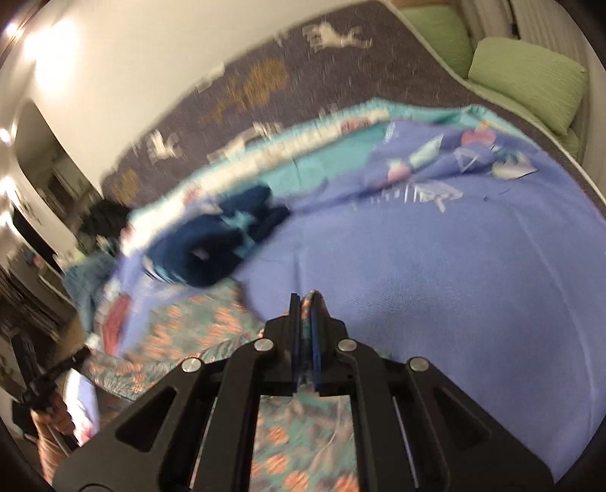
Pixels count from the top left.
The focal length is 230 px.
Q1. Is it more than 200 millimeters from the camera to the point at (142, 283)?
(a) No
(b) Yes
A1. b

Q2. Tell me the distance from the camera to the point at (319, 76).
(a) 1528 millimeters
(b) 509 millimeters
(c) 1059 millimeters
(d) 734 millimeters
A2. d

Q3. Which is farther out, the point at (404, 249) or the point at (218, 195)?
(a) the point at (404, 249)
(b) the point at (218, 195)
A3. b

